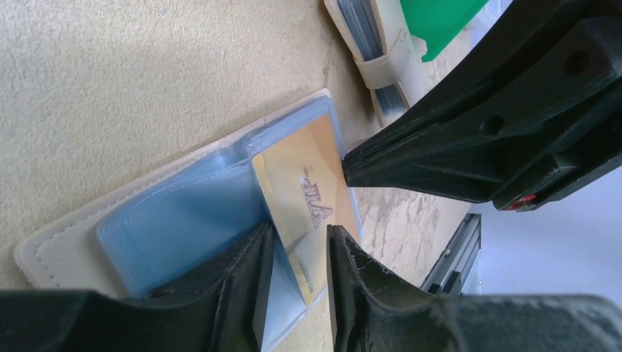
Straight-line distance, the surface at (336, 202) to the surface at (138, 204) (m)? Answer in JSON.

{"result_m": 0.102}

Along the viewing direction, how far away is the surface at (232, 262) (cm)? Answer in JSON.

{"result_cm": 9.3}

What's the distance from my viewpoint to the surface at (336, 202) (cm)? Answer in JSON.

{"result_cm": 17.6}

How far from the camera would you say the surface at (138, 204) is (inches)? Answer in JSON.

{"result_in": 4.0}

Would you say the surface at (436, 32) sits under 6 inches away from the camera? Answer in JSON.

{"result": false}

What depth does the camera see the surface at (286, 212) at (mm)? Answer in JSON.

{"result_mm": 146}

